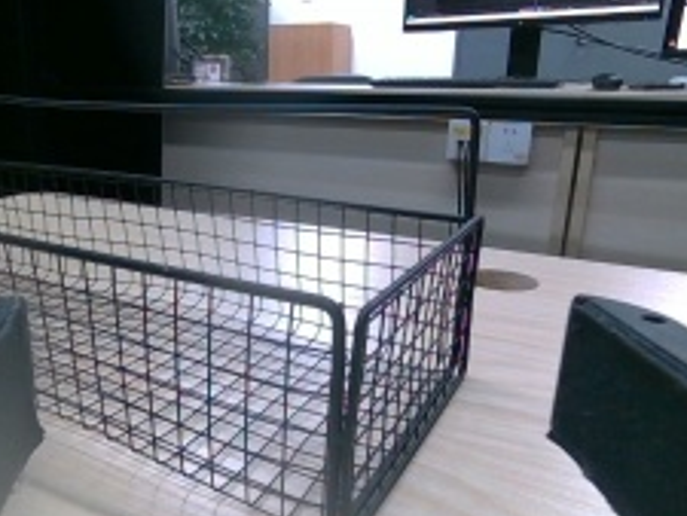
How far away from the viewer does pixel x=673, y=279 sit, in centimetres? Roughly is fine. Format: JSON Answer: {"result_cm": 49}
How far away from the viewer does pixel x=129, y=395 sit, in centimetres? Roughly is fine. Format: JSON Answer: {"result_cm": 28}
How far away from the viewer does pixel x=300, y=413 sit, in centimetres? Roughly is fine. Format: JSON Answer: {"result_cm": 27}
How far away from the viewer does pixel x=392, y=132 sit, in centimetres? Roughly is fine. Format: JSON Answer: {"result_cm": 135}
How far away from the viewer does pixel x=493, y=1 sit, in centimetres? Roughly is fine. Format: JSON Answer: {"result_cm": 118}
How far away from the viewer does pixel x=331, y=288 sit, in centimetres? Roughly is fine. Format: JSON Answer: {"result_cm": 43}
